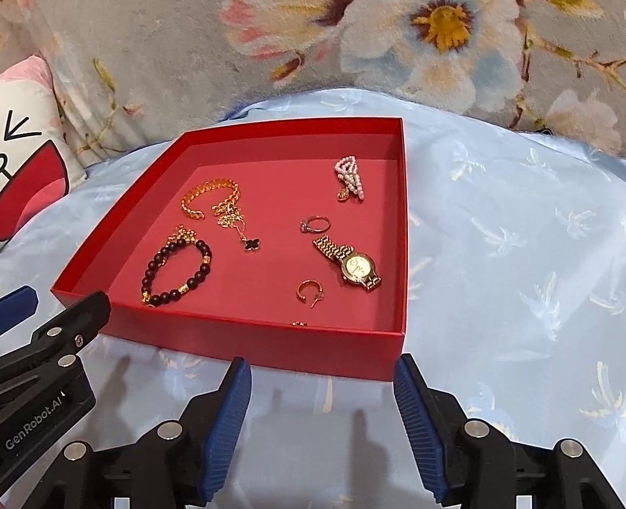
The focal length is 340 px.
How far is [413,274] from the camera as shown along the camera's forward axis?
0.23 metres

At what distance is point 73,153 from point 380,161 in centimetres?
53.5

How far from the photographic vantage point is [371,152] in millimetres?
332

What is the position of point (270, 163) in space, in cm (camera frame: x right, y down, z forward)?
(-4.7, -10.0, 36.0)

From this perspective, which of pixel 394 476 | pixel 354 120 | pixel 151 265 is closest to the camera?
pixel 394 476

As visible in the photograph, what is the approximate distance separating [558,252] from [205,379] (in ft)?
0.91

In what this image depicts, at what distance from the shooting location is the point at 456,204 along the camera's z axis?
0.912 ft

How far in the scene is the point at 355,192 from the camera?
28.9 centimetres

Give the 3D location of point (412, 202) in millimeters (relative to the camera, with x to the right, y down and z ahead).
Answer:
(88, -48, 290)

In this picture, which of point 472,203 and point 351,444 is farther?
point 472,203

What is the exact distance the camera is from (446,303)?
0.21 m

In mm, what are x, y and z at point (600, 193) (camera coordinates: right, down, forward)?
(298, -72, 253)

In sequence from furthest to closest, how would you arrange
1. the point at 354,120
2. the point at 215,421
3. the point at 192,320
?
1. the point at 354,120
2. the point at 192,320
3. the point at 215,421

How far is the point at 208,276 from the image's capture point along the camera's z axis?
250 mm

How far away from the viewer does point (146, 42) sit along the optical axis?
361 millimetres

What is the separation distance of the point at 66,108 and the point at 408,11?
59.2cm

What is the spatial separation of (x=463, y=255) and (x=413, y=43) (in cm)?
25.7

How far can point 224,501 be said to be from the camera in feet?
0.41

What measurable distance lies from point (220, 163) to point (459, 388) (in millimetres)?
339

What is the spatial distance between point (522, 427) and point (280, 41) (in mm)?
439

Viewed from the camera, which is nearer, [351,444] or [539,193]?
[351,444]

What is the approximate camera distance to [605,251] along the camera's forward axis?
21.5 centimetres

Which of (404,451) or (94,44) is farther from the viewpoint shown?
(94,44)
